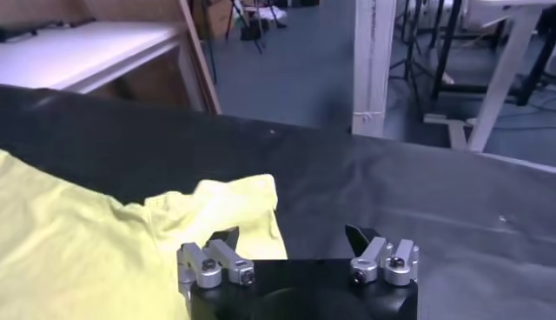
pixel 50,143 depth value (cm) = 48
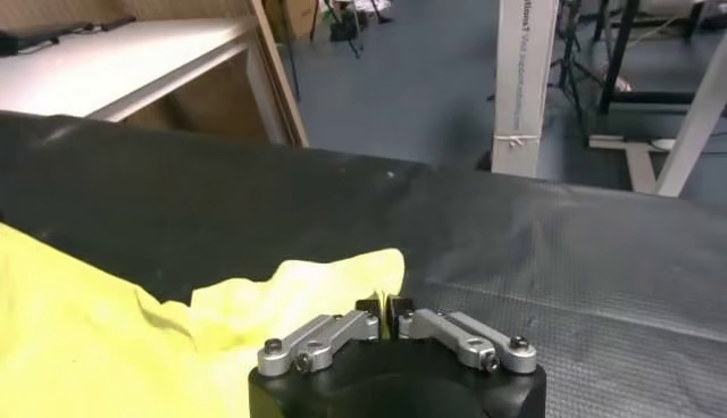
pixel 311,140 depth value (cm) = 208
